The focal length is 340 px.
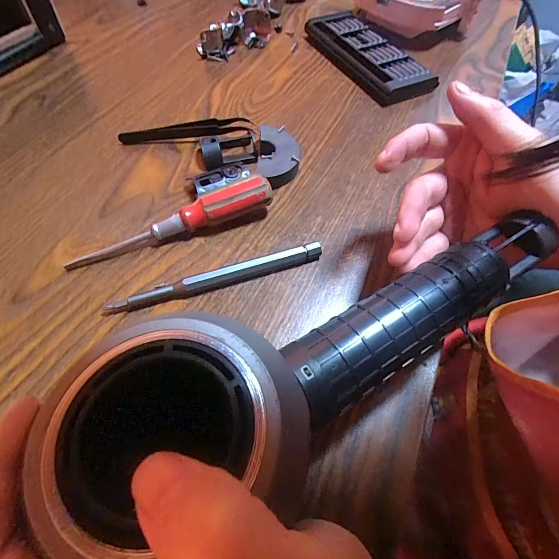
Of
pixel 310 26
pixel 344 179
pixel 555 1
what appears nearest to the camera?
pixel 344 179

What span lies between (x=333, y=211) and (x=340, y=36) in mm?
248

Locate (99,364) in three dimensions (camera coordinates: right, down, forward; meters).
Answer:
(-0.048, 0.023, 0.092)

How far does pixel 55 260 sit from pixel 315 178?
0.646 ft

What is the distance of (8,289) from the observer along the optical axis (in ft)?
0.70

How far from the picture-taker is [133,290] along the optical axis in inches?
8.49

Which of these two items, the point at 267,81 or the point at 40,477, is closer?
the point at 40,477

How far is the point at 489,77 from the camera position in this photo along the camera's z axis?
1.193ft

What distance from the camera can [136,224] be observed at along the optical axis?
0.801 ft

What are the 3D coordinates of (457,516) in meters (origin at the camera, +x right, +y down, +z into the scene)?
(0.140, 0.187, 0.271)

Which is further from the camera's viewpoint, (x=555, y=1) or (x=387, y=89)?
(x=555, y=1)

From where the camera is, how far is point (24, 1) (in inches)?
13.11

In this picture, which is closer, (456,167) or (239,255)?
(456,167)

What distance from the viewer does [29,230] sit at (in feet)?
0.78

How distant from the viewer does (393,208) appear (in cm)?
26.1

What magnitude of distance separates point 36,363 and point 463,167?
264mm

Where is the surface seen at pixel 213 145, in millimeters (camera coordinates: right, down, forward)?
(-52, -106, 273)

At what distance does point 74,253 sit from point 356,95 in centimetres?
29.3

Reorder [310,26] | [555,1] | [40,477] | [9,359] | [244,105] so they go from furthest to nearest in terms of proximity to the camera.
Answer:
[555,1] > [310,26] > [244,105] > [9,359] > [40,477]

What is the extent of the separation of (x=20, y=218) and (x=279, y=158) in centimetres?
19.1

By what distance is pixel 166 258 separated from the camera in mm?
230

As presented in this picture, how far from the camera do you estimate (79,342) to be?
0.20 meters

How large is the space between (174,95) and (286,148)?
13.2cm
